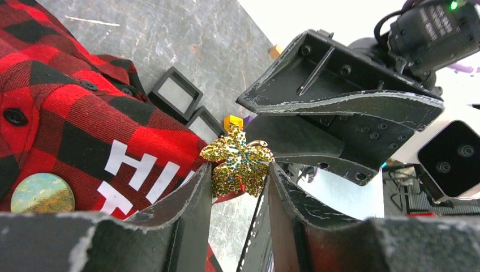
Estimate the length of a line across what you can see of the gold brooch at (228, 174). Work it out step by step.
Physical size ≈ 3.6 cm
Opposite edges: (215, 197), (248, 143)
Size in pixels = √((248 − 215)² + (197 − 143)²) = 63 px
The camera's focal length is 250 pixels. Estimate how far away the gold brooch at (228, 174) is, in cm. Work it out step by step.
Depth = focal length × physical size / size in pixels = 250 × 3.6 / 63 = 14.3 cm
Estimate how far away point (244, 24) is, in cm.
61.9
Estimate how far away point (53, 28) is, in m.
0.287
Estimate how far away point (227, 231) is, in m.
0.399
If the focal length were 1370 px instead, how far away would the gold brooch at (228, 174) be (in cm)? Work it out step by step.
Depth = focal length × physical size / size in pixels = 1370 × 3.6 / 63 = 78.3 cm
